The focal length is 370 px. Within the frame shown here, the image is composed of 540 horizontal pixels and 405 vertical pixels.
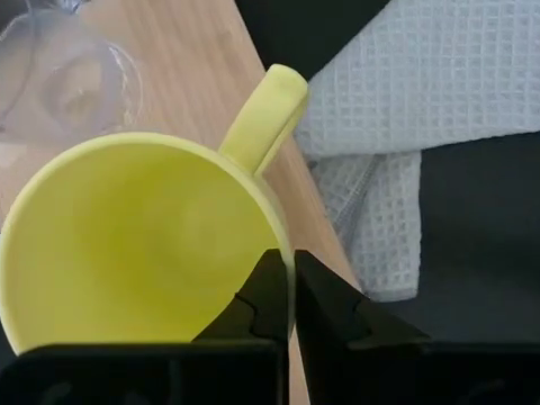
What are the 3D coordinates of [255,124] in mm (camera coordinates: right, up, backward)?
(-4, 24, -111)

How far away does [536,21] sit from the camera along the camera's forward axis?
198 mm

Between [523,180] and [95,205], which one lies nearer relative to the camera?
[95,205]

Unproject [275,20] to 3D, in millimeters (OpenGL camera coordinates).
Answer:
(3, 119, -239)

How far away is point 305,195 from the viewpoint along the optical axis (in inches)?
7.71

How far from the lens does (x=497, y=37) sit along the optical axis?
0.20 m

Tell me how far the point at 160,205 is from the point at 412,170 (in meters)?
0.15

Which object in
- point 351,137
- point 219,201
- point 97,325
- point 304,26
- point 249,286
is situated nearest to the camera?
point 249,286

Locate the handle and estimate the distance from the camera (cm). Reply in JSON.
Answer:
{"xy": [264, 110], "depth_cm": 11.2}

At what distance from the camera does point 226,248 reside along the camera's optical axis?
14.1 cm

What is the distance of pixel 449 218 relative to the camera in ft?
0.72

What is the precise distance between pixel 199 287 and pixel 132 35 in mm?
161

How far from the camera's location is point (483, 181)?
0.22 meters

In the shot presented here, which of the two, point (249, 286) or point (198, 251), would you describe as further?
point (198, 251)

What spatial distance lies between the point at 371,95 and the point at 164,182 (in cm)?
13.2

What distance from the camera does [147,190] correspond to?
5.08 inches

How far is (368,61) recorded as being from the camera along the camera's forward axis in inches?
8.13

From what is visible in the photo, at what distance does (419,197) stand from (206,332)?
0.19 metres
